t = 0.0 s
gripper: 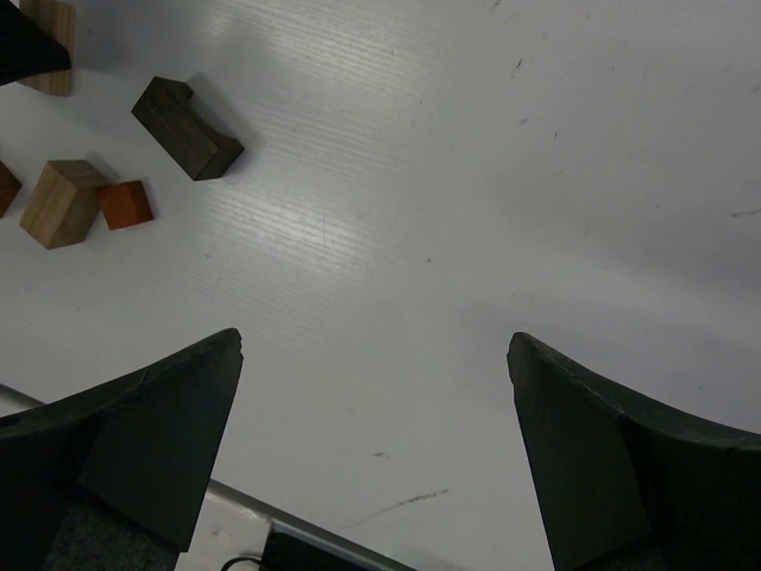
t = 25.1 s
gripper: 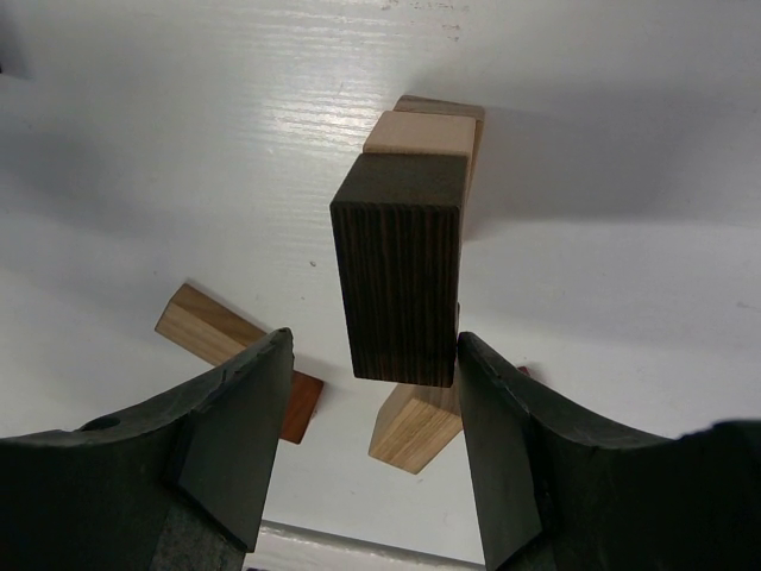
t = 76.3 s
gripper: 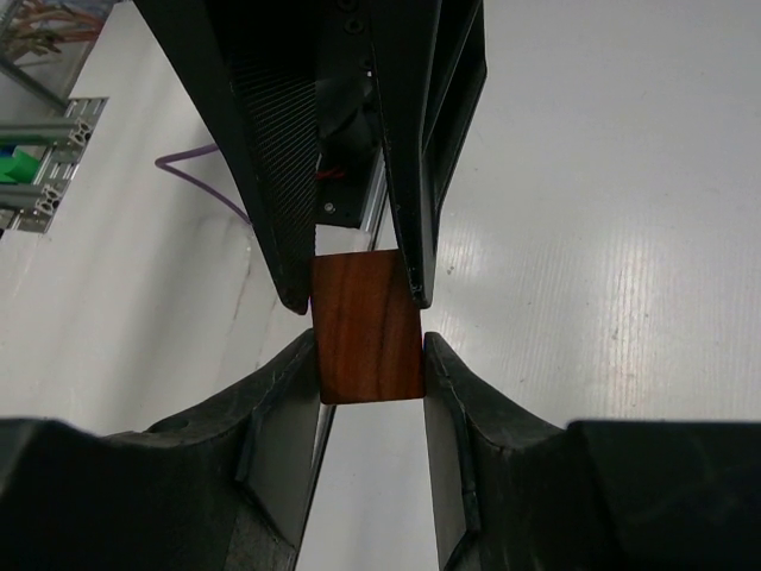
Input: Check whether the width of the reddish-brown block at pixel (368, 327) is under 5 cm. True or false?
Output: true
